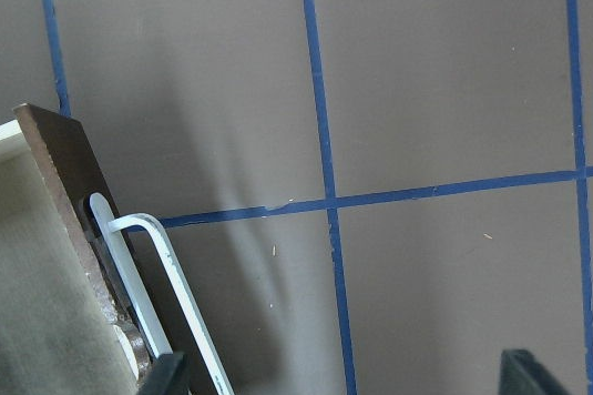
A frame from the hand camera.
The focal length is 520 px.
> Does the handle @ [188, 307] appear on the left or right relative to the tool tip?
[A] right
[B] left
[B]
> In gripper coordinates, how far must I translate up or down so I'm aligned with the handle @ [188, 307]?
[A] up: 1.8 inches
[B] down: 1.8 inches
[B]
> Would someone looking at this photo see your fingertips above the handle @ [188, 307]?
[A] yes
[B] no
[B]
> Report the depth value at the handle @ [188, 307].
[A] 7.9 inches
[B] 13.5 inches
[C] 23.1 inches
[B]
